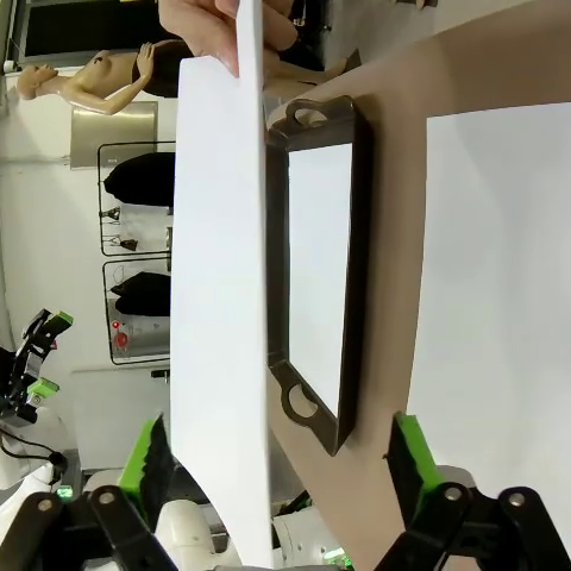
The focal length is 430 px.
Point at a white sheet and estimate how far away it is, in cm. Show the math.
Pixel: (319, 171)
Opposite edges: (320, 148), (320, 397)
Size in the image = 397 - 148 = 249 px
Actual size ~ 31.8 cm
Depth = focal length * actual size / size in the image = 430 * 31.8 / 249 = 54.9 cm
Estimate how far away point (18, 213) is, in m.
3.501
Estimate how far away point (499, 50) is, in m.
0.217
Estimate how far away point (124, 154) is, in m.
3.545
